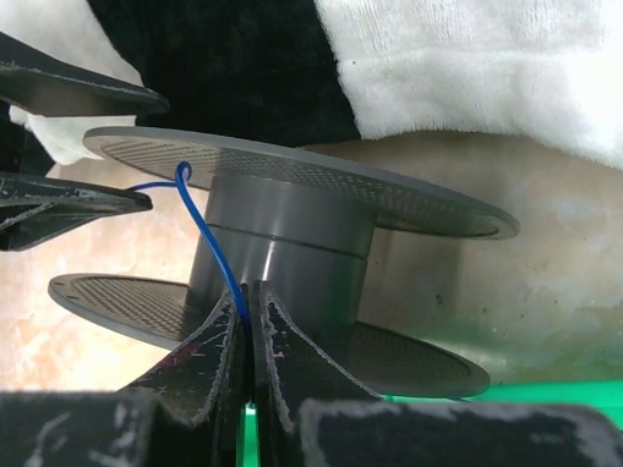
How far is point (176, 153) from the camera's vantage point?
0.20 meters

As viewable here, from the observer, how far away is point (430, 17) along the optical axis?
208mm

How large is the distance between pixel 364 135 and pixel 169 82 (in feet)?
0.34

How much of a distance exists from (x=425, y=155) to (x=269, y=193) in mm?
147

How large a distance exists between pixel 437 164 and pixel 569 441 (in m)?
0.31

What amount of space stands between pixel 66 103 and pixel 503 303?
9.65 inches

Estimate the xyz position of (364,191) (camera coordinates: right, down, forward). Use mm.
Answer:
(19, -16, 197)

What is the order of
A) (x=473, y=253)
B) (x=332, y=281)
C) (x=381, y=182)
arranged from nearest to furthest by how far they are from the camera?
(x=381, y=182)
(x=332, y=281)
(x=473, y=253)

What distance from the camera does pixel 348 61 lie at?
0.766 feet

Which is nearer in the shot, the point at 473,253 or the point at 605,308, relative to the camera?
the point at 605,308

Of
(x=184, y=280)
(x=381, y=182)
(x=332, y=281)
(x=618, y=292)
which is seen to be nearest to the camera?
(x=381, y=182)

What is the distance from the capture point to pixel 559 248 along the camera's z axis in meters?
0.29

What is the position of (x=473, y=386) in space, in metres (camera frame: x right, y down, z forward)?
(0.059, 0.057, 0.203)

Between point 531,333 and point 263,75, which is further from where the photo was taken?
point 531,333

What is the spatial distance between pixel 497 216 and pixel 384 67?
82 mm

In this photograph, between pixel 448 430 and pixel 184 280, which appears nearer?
pixel 448 430

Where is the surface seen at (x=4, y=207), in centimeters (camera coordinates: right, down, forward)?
(-12.4, -1.1, 20.3)

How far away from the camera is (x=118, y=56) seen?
29.1 cm

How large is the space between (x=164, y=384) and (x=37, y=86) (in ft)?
0.56

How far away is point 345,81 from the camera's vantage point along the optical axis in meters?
0.24

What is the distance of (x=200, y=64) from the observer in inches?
9.97

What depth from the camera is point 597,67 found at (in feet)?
0.64

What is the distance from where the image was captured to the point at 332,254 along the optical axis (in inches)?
8.97
